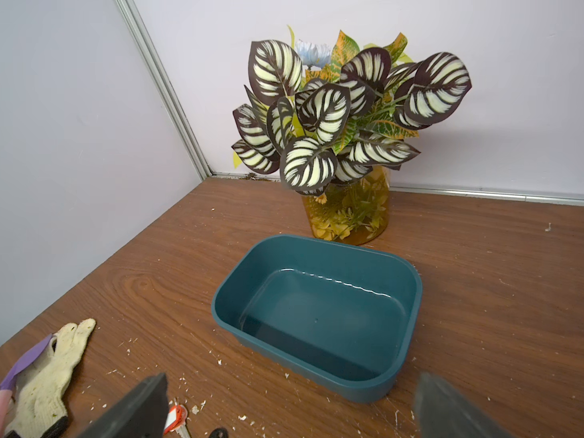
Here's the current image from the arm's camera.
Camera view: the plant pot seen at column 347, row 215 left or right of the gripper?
Right.

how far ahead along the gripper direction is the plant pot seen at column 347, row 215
About 33.7 centimeters.

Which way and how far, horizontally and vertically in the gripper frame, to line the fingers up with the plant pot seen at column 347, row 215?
10.6 centimeters to the right, 7.4 centimeters down.

